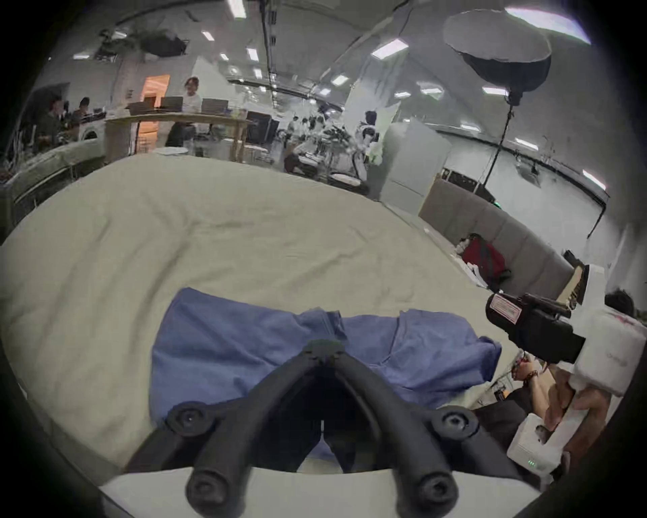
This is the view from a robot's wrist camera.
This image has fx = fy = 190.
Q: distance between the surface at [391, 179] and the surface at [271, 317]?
about 135.0 inches
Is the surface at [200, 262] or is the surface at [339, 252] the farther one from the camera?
the surface at [339, 252]
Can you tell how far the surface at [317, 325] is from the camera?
about 8.3 inches
